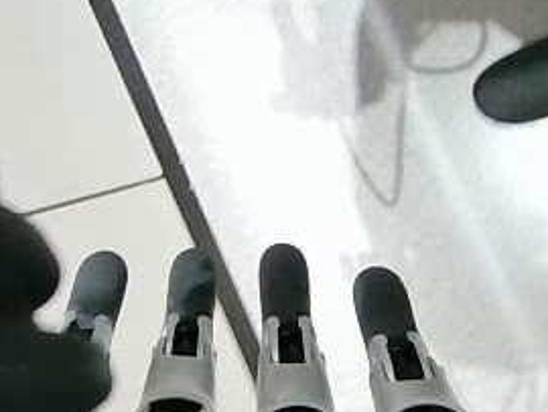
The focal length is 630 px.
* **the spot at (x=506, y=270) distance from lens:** 61.3 cm.
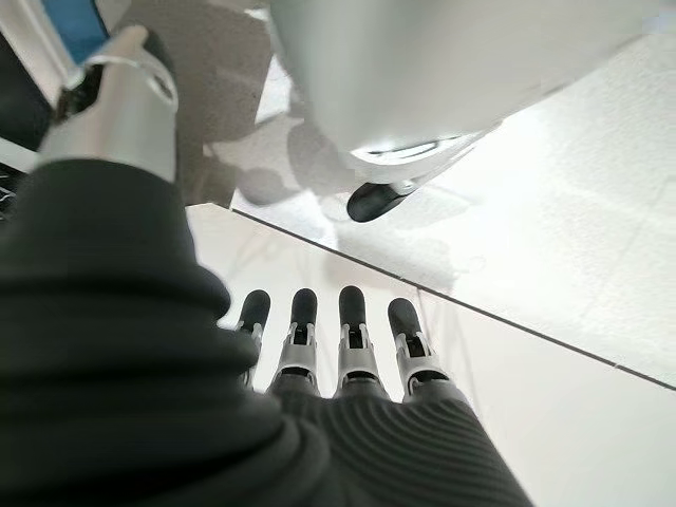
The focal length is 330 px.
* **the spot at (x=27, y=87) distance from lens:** 28.6 cm.
